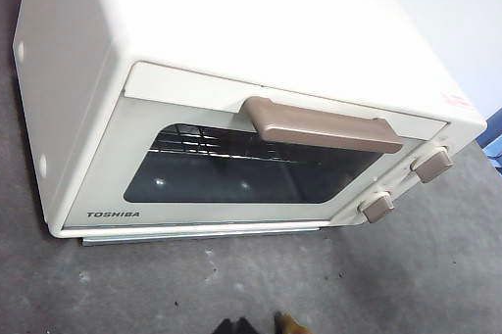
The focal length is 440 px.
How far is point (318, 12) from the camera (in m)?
0.357
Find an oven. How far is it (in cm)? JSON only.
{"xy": [238, 117], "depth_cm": 28.5}
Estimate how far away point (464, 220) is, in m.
0.763
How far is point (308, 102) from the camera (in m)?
0.293
